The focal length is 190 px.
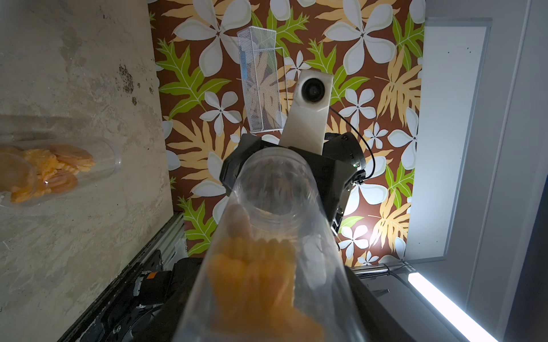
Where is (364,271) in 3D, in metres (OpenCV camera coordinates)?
(0.390, 0.405, 0.811)

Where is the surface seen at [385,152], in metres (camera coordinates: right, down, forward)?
(0.450, -0.060, 0.763)

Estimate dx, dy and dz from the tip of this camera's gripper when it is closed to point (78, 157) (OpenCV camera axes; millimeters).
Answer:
(-258, -65, 158)

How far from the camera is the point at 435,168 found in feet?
2.680

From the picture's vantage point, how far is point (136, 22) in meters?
0.481

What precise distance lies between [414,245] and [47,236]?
1.179 m

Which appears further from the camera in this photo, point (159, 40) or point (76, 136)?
point (159, 40)

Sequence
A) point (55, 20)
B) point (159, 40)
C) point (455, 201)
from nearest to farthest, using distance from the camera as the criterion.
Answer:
point (55, 20) → point (159, 40) → point (455, 201)

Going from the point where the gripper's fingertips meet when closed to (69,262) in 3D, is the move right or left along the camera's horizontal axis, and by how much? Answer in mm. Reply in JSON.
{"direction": "left", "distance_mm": 301}

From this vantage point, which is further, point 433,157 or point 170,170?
point 433,157

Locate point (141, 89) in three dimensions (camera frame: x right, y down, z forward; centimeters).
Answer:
(-33.7, -19.3, 49.2)

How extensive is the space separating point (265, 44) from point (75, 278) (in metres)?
0.699

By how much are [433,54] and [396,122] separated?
272 mm

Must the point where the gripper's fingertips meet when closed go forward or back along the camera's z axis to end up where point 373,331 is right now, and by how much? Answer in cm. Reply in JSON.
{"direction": "back", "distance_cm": 3.5}

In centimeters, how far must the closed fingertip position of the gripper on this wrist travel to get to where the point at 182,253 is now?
73.8

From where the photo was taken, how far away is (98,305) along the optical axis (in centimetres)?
33.0

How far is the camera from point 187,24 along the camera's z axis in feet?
2.065

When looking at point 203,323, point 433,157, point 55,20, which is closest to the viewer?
point 203,323

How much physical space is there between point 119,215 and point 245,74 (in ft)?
1.584

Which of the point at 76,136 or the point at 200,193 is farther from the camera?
the point at 200,193

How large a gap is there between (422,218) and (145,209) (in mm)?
1072

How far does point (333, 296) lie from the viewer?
0.068 metres

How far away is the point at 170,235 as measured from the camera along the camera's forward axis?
618mm

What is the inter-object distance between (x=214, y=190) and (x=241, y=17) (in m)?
0.569

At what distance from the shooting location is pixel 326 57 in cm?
68.5

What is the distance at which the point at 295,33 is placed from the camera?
2.185 feet

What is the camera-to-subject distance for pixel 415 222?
2.813 feet
